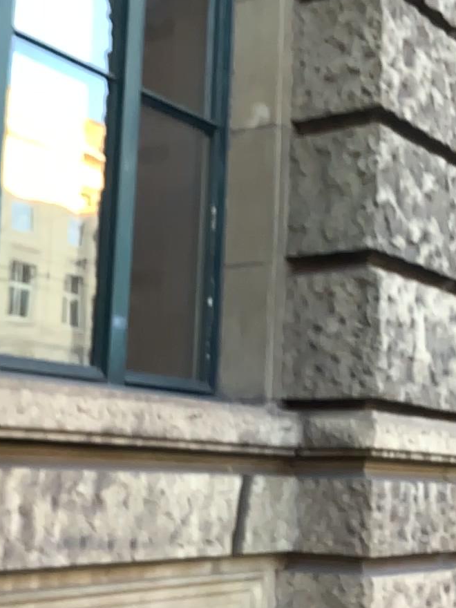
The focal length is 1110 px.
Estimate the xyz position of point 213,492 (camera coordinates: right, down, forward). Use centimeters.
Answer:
(-4, 57, 339)

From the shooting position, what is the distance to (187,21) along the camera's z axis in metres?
4.56

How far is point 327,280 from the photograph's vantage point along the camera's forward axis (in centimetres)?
372

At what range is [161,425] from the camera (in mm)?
3191

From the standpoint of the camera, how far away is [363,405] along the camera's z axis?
12.2 ft

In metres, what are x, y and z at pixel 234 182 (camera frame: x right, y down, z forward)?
(0.02, -0.44, 4.01)

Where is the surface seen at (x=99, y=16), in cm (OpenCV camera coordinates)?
(-42, -95, 372)

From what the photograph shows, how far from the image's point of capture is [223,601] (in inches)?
136

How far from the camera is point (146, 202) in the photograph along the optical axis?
387 centimetres

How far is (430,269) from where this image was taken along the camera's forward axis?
401 cm

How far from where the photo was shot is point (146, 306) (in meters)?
3.84

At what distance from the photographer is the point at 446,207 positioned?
4.15 meters
